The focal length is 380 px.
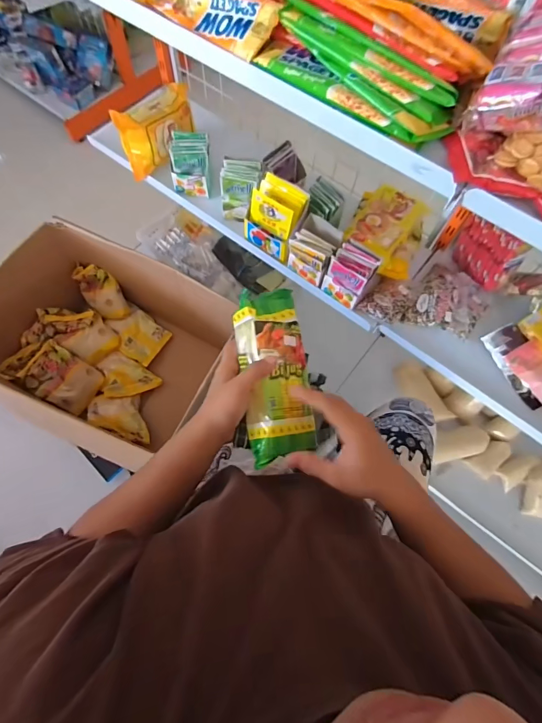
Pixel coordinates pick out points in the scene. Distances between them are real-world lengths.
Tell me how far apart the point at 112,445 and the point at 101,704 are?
0.970 metres

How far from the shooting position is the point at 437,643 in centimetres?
25.8

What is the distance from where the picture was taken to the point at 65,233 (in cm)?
96.7

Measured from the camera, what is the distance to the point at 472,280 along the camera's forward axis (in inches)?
31.90

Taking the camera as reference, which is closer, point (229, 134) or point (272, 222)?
point (272, 222)

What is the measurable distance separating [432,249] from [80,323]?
97.1 cm

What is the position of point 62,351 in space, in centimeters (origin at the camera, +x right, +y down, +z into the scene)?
(-58.9, -2.7, 107.2)

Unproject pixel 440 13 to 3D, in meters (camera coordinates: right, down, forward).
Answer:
(0.209, -0.430, 0.469)

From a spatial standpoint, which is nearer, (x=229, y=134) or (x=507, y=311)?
(x=507, y=311)

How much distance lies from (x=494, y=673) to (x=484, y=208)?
464 millimetres

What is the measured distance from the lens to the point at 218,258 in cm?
112.9

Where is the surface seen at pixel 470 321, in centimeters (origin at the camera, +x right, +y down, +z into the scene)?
(40.2, -8.1, 76.6)

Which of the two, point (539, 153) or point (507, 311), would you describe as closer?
point (539, 153)

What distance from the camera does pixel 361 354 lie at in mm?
1278

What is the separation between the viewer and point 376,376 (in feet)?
4.130

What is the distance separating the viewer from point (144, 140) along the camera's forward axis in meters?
0.841

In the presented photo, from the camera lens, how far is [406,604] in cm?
28.3

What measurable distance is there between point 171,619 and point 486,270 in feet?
2.709

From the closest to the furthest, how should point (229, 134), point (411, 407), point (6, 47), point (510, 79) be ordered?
point (510, 79)
point (411, 407)
point (229, 134)
point (6, 47)

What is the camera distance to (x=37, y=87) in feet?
5.208

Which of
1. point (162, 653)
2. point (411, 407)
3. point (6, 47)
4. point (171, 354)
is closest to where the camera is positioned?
point (162, 653)

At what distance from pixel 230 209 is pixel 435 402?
79.0cm

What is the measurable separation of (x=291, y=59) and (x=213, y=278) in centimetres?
70.9
